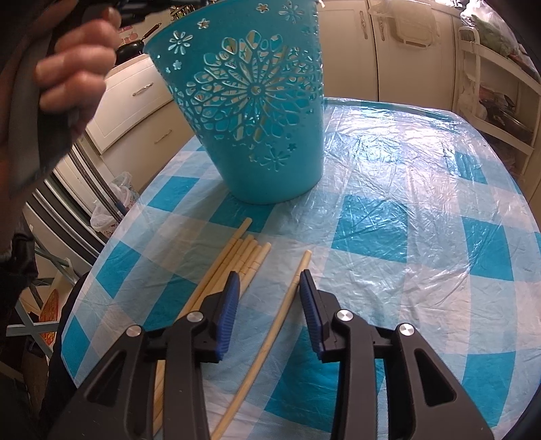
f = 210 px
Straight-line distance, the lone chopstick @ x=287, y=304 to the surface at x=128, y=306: 5.4 inches.
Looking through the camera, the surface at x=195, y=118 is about 4.8 inches away.
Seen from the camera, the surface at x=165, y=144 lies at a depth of 42.2 inches.
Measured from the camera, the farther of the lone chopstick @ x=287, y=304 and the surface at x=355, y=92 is the surface at x=355, y=92.
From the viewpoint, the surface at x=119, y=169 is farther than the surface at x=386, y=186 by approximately 27.2 inches.
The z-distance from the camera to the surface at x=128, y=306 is 5.6 inches.
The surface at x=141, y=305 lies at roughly 5.5 inches from the camera.
